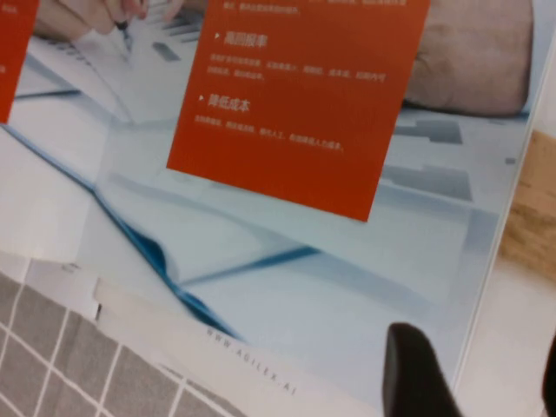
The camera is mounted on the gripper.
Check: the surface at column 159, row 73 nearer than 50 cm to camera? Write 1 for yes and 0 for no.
1

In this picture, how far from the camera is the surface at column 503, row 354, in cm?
Approx. 18.6 cm

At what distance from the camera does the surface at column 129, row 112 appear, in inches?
Approx. 11.5 in

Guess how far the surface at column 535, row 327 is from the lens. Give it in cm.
Approx. 18.2 cm

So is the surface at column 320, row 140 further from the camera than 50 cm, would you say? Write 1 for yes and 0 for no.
0

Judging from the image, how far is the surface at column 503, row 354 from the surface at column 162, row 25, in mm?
Approx. 229 mm

